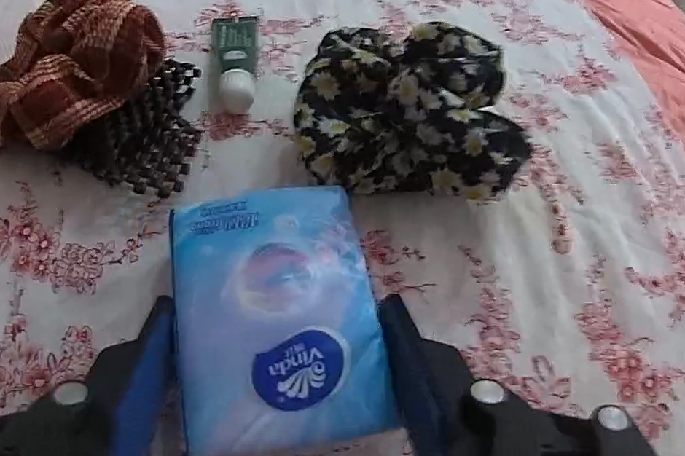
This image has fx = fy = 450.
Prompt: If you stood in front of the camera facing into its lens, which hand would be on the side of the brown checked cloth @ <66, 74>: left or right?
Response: right

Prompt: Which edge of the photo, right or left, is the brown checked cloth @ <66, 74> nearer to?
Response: left

